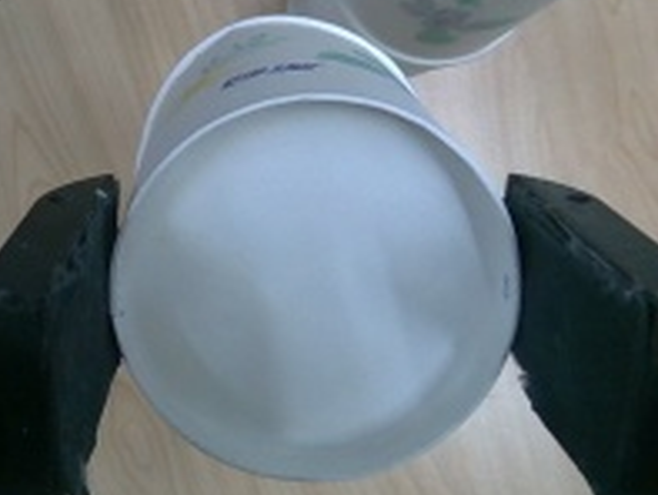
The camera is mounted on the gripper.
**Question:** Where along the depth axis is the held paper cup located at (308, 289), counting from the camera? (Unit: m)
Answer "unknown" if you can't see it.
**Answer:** 0.091

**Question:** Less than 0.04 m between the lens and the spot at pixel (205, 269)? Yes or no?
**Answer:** No.

